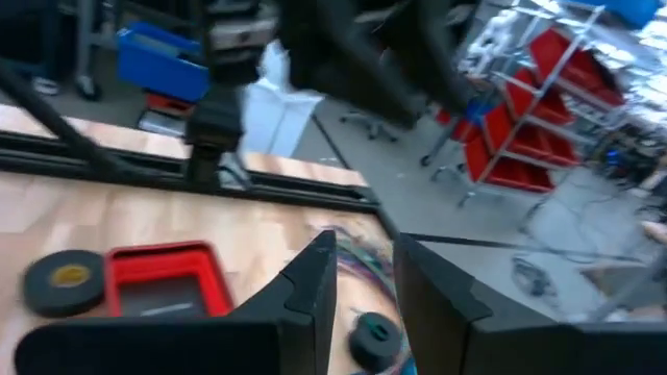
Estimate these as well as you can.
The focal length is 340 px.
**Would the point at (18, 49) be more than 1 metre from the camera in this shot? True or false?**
True.

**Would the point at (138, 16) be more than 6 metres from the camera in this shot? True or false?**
False.

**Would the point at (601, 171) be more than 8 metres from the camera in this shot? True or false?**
False.

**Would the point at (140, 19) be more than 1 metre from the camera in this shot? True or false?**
True.

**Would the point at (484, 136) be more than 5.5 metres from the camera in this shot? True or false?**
False.

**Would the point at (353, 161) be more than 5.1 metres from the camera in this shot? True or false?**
False.

